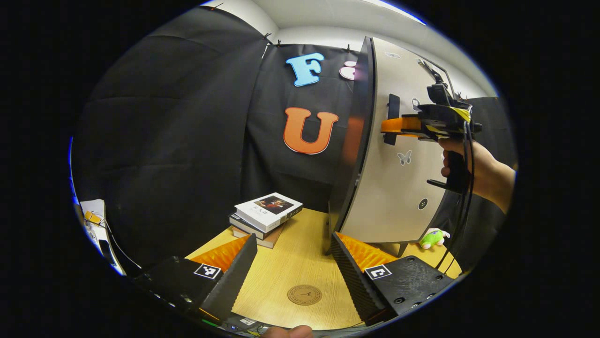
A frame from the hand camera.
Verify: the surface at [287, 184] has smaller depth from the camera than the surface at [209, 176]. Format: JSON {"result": false}
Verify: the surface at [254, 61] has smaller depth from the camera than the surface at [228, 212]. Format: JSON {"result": true}
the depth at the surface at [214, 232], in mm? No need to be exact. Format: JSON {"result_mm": 791}
